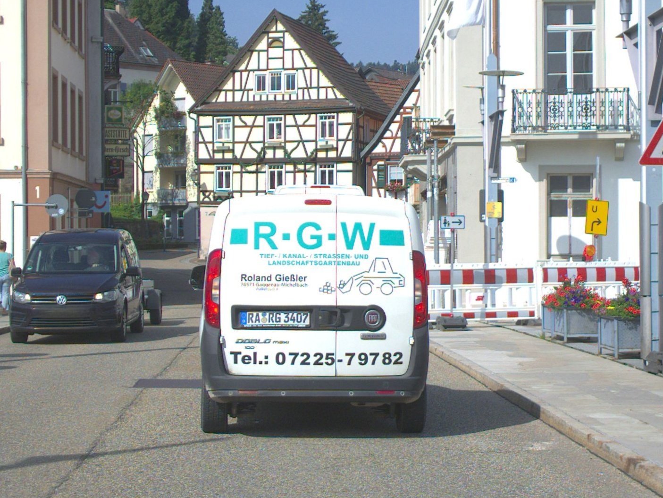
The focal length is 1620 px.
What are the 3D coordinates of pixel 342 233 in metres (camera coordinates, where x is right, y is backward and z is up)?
(0.08, -12.05, 0.12)

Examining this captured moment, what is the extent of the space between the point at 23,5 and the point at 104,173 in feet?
33.0

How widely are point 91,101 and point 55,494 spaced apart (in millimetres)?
41089

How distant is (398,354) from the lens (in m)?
12.0

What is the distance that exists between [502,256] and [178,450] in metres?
18.3

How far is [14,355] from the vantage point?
21546 millimetres

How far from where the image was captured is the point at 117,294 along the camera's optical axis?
2597cm

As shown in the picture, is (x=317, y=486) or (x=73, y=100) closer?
(x=317, y=486)

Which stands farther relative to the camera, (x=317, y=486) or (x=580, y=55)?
(x=580, y=55)

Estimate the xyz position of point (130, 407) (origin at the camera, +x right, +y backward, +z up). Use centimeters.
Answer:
(-180, -1451, -140)

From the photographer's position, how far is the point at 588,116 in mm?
33674

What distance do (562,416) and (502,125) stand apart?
658 inches

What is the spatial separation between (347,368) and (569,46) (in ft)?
94.0

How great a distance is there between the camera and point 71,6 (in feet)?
149

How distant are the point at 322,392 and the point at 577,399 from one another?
126 inches

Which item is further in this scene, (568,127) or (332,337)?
(568,127)

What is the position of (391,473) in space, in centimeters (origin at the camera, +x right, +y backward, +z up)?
(39, -1039, -143)

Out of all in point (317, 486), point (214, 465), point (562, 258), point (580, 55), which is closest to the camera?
point (317, 486)

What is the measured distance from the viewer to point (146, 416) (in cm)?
1364

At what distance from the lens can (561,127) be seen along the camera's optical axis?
33691mm

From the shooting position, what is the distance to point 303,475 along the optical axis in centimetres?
1032

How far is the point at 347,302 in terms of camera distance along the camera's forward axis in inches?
471

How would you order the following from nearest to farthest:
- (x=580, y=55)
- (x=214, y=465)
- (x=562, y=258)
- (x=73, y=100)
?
(x=214, y=465), (x=562, y=258), (x=580, y=55), (x=73, y=100)
